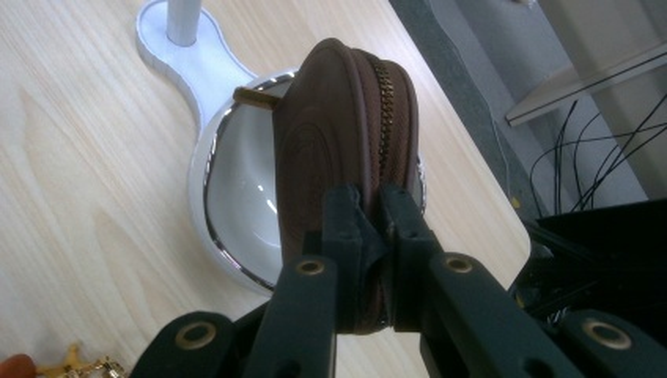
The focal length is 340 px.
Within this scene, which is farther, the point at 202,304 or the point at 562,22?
the point at 562,22

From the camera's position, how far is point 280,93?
0.180 m

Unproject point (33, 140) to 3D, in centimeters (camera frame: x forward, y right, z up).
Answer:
(20.6, -18.2, 2.9)

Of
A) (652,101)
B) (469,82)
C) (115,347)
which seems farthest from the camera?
(469,82)

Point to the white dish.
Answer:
(236,229)

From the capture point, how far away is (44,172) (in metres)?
0.205

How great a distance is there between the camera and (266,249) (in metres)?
0.237

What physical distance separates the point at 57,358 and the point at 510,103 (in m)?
1.870

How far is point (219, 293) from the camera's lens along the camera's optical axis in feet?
0.772

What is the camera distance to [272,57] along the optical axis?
0.975 ft

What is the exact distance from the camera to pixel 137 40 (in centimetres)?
23.9

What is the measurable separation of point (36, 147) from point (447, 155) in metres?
0.349

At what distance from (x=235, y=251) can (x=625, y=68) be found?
157.7cm

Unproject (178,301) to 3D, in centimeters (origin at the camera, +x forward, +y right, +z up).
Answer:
(22.3, -10.1, -7.4)

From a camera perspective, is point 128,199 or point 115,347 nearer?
point 115,347

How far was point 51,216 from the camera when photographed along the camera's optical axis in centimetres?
20.2

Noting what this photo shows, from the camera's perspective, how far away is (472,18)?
166.0 cm

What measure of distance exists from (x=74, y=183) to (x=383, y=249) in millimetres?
214

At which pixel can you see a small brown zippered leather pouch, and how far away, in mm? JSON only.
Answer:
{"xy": [346, 134], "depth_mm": 113}
